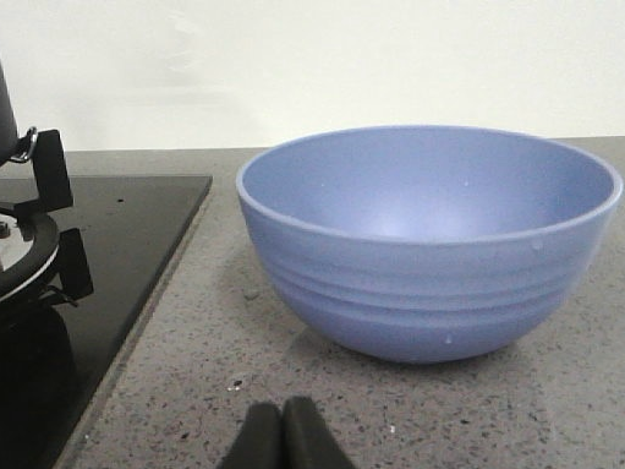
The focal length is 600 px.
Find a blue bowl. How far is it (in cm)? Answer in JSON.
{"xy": [420, 244], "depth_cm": 18.2}
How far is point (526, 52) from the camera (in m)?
0.56
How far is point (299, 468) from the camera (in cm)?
8.7
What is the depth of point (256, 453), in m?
0.09
